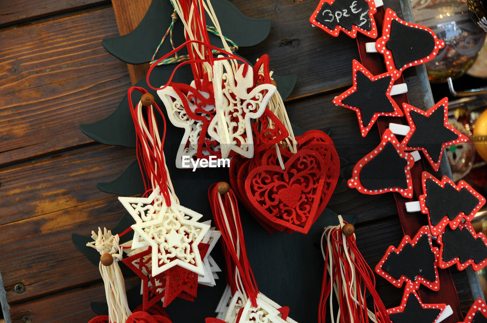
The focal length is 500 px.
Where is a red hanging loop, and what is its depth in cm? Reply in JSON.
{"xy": [233, 243], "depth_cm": 43.3}
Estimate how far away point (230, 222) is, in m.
0.43
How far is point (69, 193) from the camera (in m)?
0.50
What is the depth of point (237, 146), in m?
0.40
